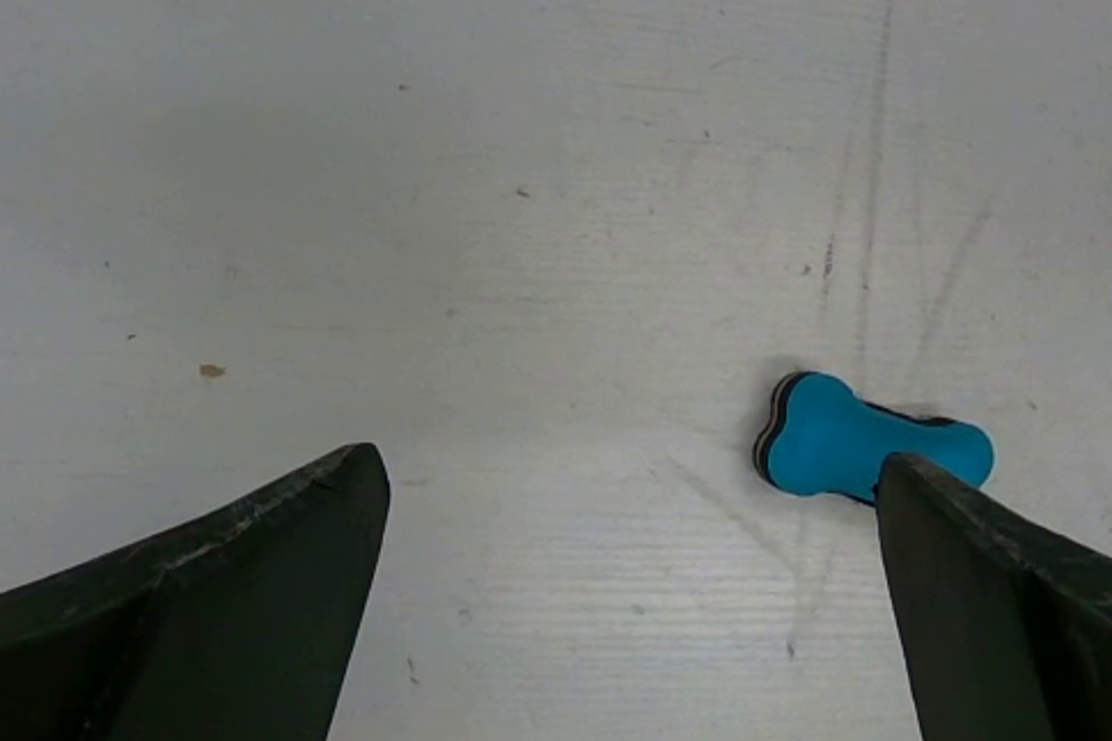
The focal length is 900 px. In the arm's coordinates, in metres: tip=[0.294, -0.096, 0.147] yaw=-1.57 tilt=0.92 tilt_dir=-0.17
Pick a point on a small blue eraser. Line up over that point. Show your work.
Small blue eraser: pixel (826, 441)
Spot straight below the gripper: (551, 429)
Error right in the image ≈ 0.082 m
Error up in the image ≈ -0.004 m
Image right, in the arm's axes = (cos(yaw), sin(yaw)) = (cos(-1.57), sin(-1.57)) = (0.001, -1.000)
Image up, in the arm's axes = (-sin(yaw), cos(yaw)) = (1.000, 0.001)
Move = error right × image right + error up × image up = 0.082 × (0.001, -1.000) + (-0.004) × (1.000, 0.001) = (-0.004, -0.082) m
Target = tip + move = (0.294, -0.096) + (-0.004, -0.082) = (0.290, -0.178) m
Distance to move = √((-0.004)² + (-0.082)²) = 0.082 m
Lined up already (within 0.02 m)? 0.082 ≥ 0.02, so no
